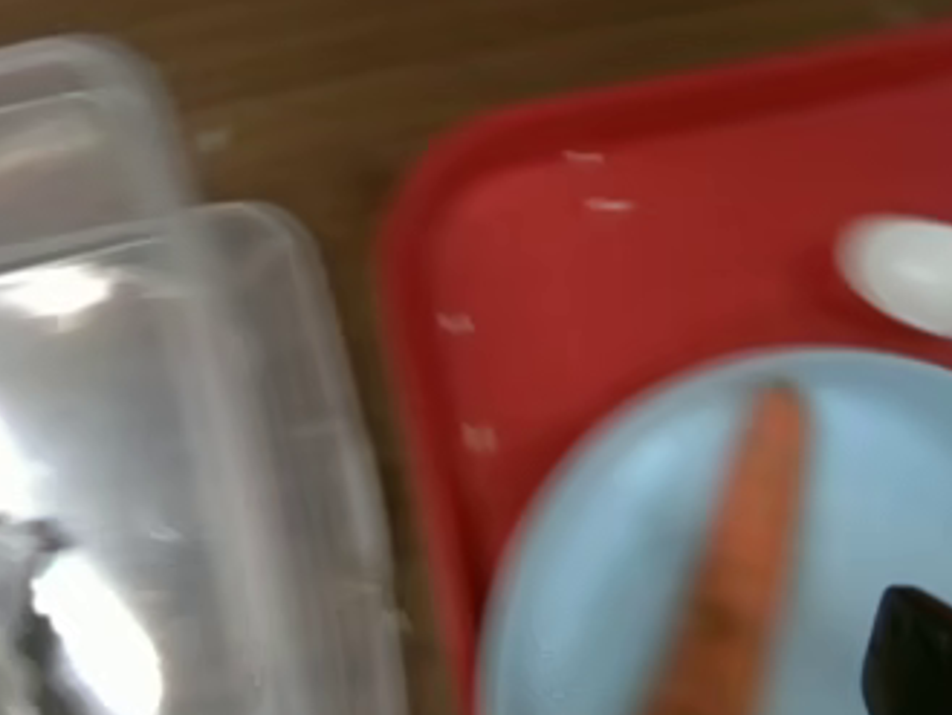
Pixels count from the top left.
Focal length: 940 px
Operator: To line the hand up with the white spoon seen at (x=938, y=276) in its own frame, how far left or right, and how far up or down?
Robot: Move the gripper 14.5 cm right and 3.8 cm down.
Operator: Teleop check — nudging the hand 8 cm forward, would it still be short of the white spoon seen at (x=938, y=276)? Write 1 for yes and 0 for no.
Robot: 1
